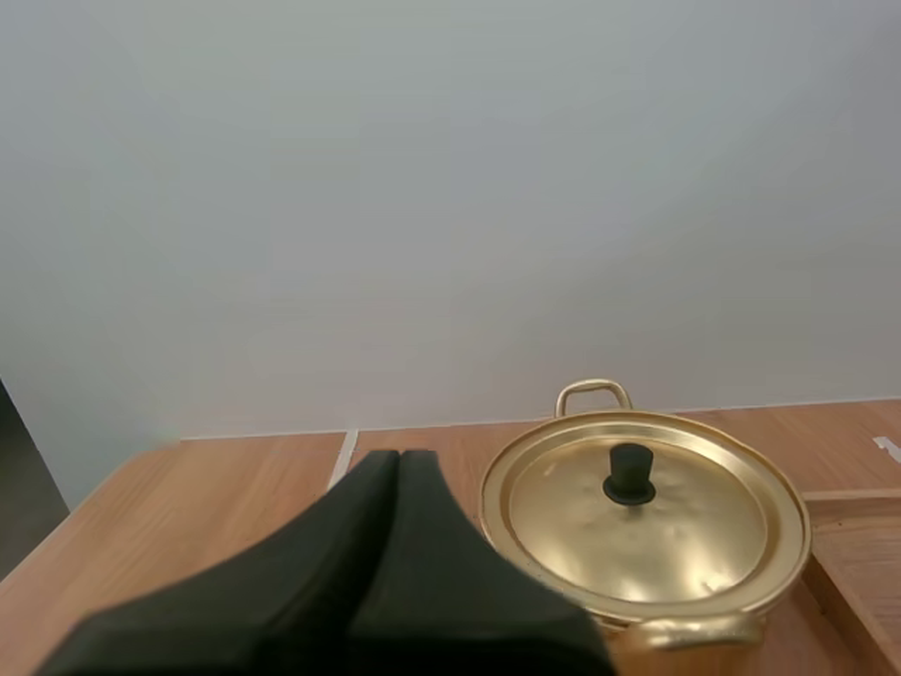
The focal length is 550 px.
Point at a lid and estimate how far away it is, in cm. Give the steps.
Position in the image: (645, 514)
Endpoints: (524, 435), (775, 599)
Apparent size = sqrt((775 - 524)^2 + (599 - 435)^2) = 300 px
Physical size: about 16.8 cm
Distance = focal length * physical size / apparent size = 550 * 16.8 / 300 = 30.8 cm
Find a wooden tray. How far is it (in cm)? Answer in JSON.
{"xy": [852, 576], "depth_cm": 31.4}
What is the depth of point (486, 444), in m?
0.493
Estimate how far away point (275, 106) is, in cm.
41.5
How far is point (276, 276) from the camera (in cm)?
47.3
